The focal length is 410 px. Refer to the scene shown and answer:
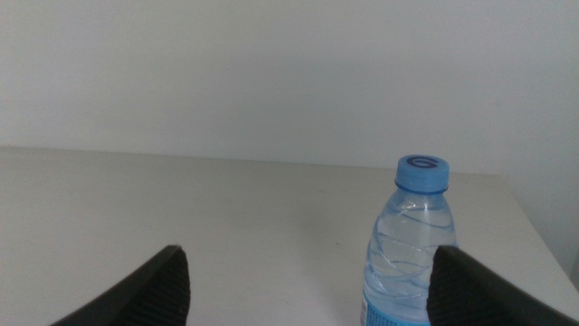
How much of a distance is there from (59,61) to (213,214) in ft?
1.236

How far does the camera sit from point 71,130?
2.330ft

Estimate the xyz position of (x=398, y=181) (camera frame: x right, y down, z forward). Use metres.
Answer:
(0.070, 0.010, 0.247)

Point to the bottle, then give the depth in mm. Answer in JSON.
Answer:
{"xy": [409, 249], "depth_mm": 250}

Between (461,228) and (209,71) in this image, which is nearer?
(461,228)

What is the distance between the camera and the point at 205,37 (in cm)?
60.1

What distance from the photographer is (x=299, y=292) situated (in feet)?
1.257

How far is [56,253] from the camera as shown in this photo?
0.446 metres

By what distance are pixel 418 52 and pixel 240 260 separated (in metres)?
0.370

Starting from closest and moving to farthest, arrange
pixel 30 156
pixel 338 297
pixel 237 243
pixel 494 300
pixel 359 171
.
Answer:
pixel 494 300 → pixel 338 297 → pixel 237 243 → pixel 359 171 → pixel 30 156

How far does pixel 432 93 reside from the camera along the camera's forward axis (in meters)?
0.586

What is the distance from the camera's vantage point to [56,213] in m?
0.528

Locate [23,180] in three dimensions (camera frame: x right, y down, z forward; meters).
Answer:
(-0.396, 0.024, 0.625)

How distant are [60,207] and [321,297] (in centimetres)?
37.4

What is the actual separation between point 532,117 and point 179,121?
0.527m

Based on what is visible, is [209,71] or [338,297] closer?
[338,297]

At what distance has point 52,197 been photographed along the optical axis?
1.871 feet

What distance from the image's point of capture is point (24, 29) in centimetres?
64.2
